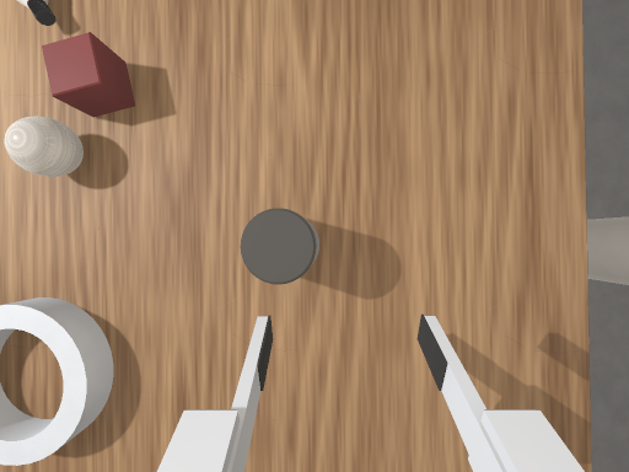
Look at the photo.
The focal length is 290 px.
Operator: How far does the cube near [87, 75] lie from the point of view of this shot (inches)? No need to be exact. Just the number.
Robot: 7
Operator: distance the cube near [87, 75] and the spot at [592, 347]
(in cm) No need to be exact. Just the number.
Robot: 118
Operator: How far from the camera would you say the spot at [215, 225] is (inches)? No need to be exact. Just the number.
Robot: 8
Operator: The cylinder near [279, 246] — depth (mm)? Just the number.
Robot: 158
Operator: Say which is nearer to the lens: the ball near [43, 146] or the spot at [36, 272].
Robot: ball near [43, 146]
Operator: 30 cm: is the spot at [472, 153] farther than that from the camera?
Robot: no
